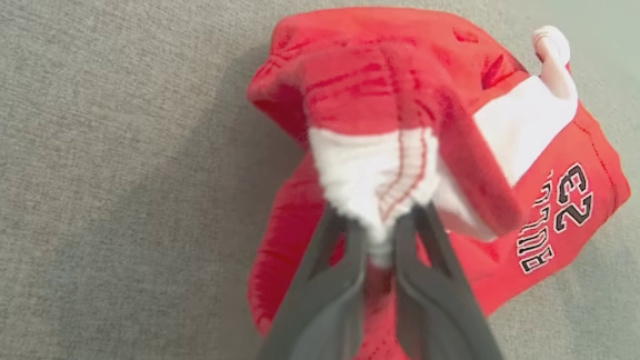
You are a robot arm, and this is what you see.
depth of the spot at (x=89, y=226)
In centimeters, please. No need to be exact. Answer in a sentence. -> The spot at (x=89, y=226) sits about 18 cm away.
If I'm looking through this camera, how far away is the spot at (x=43, y=188), in centimeters? No need to be exact. Answer in a sentence. -> The camera is 17 cm from the spot at (x=43, y=188).
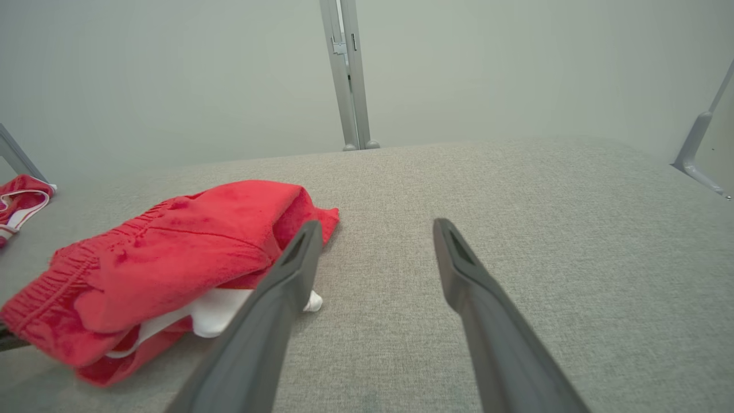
depth of the spot at (x=486, y=166)
In centimeters, please. No need to be exact. Answer in a sentence. -> The spot at (x=486, y=166) sits about 34 cm away.
If I'm looking through this camera, how far away is the spot at (x=129, y=94), in centimeters? No need to be exact. Answer in a sentence. -> The camera is 68 cm from the spot at (x=129, y=94).
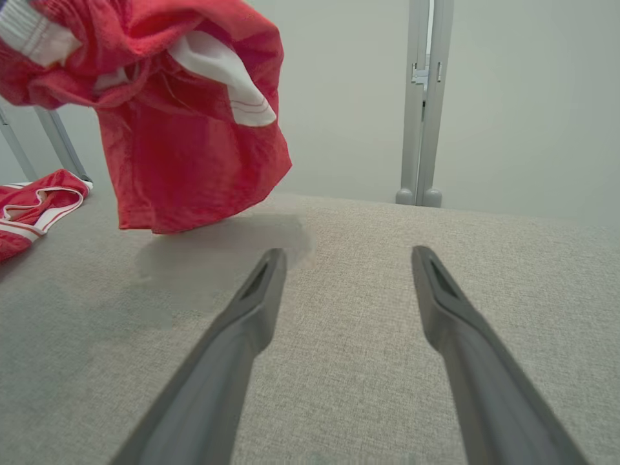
depth of the red shorts at (x=182, y=128)
In centimeters, please. No need to be exact. Answer in a sentence. -> The red shorts at (x=182, y=128) sits about 28 cm away.
If I'm looking through this camera, how far away is the spot at (x=364, y=281), in centimeters? No need to be exact. Answer in a sentence. -> The camera is 26 cm from the spot at (x=364, y=281).
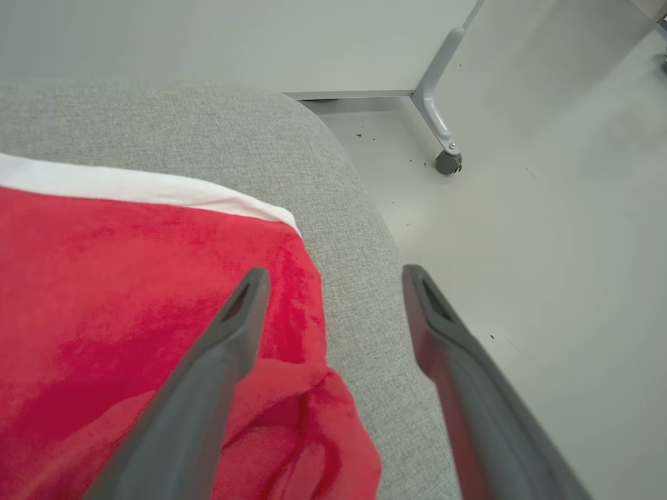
depth of the spot at (x=137, y=373)
In centimeters, please. No need to be exact. Answer in a sentence. -> The spot at (x=137, y=373) sits about 15 cm away.
If I'm looking through this camera, how far away is the spot at (x=120, y=123), in centimeters? No need to be exact. Answer in a sentence. -> The camera is 20 cm from the spot at (x=120, y=123).
